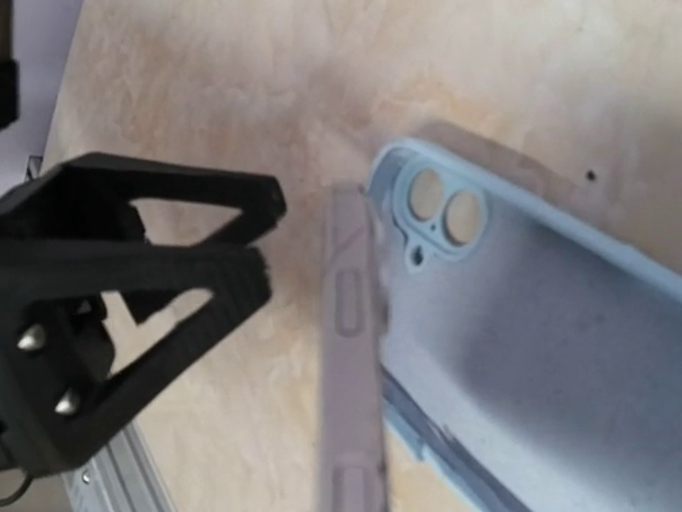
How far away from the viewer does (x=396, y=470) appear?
20.6 centimetres

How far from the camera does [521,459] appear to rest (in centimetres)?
17.0

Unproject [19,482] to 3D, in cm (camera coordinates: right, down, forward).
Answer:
(-29.8, 20.9, 58.5)

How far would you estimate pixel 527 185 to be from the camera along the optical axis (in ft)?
0.58

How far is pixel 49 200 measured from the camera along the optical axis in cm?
22.2

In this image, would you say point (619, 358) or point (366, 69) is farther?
point (366, 69)

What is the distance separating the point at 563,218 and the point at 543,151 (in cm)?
1.9

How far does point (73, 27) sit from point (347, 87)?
1.447ft

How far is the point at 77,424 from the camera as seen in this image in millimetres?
177

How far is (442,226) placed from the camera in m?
0.20

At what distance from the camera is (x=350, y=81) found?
0.24 metres

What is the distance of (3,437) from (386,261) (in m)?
0.13

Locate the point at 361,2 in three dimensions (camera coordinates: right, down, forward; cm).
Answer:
(0.7, -9.1, 24.0)

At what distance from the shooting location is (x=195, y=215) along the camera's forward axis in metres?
0.33

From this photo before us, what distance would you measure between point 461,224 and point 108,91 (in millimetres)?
344

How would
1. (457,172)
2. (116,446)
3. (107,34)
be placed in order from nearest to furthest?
(457,172) < (116,446) < (107,34)

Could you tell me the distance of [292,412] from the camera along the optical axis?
9.94 inches

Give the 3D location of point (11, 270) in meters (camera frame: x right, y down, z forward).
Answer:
(-0.081, 0.003, 0.160)

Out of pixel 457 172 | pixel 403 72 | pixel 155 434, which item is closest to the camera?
pixel 457 172

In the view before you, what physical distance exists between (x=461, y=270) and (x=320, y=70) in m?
0.11

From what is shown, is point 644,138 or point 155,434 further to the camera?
point 155,434

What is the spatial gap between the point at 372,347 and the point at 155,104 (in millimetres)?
332

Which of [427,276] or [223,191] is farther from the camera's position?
[223,191]
